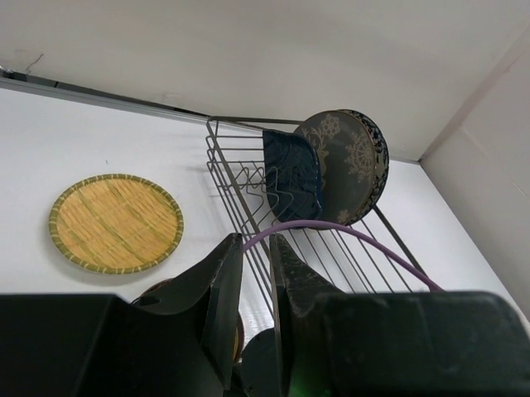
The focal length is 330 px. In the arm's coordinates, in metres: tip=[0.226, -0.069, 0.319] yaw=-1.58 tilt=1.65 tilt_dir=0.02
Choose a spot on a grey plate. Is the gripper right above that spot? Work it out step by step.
Grey plate: at (349, 142)
Where the gripper would land: below the image
Gap right in the image ≈ 0.209 m
Gap up in the image ≈ 0.358 m
Image right, in the arm's axes = (cos(yaw), sin(yaw)) = (cos(-1.58), sin(-1.58)) = (-0.009, -1.000)
Image up, in the arm's axes = (-sin(yaw), cos(yaw)) = (1.000, -0.009)
Move = gap right * image right + gap up * image up = 0.209 * (-0.009, -1.000) + 0.358 * (1.000, -0.009) = (0.356, -0.212) m
Target = tip + move = (0.226, -0.069) + (0.356, -0.212) = (0.582, -0.281) m
Distance to move = sqrt(0.356^2 + (-0.212)^2) = 0.414 m
Lined up (within 0.02 m)? 0.414 >= 0.02, so no
